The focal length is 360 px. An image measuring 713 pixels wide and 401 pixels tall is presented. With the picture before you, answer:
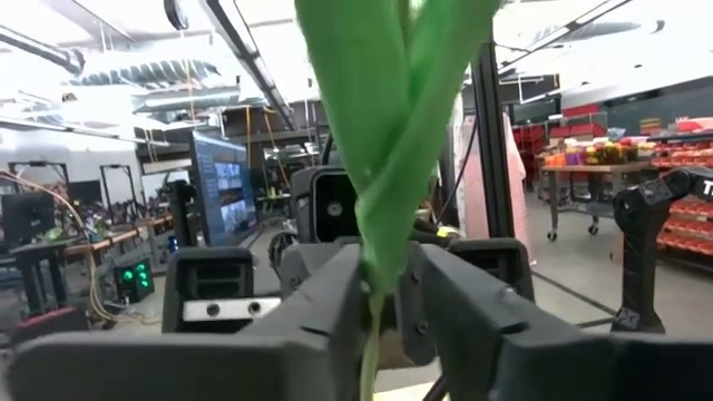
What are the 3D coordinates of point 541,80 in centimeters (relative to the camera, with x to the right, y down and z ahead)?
(268.7, -181.4, 527.3)

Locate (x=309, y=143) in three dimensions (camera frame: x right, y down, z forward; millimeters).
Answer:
(-699, -848, 5035)

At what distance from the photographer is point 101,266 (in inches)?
168.14

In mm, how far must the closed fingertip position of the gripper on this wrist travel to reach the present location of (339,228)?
116

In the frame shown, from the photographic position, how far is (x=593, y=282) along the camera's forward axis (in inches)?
128.25

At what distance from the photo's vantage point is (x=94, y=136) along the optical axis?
15.677 ft

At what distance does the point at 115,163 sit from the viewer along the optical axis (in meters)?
4.91

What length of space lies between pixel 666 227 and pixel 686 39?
274.1 cm

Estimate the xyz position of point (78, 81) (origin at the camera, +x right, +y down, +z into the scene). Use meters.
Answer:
(-3.207, -1.395, 4.077)

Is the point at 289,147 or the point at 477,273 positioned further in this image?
the point at 289,147

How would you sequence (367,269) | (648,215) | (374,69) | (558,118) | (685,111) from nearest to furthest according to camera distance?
(374,69) → (367,269) → (648,215) → (685,111) → (558,118)

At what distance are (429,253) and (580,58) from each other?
6203mm

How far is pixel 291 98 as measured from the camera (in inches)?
201.02

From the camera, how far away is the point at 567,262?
151.57 inches

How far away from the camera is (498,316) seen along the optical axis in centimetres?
6.4

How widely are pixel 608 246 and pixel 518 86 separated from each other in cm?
258.1

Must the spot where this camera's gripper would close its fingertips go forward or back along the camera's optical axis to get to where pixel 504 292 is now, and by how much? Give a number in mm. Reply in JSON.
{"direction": "back", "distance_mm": 36}

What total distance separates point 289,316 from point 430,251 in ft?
0.16

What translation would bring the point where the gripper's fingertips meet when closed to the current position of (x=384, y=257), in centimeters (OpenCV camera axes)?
(-0.4, -0.5, -1.8)

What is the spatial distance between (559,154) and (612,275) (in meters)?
1.70

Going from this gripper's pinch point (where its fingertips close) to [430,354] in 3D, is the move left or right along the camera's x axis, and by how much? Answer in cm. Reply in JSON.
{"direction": "right", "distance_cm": 2.4}

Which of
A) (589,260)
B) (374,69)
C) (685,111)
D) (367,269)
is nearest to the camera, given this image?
(374,69)

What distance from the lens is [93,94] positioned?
14.826ft

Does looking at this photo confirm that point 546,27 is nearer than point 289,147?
Yes

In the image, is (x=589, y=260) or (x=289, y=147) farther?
(x=289, y=147)

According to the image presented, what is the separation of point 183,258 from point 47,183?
5.49 m

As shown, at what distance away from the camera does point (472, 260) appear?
199 mm
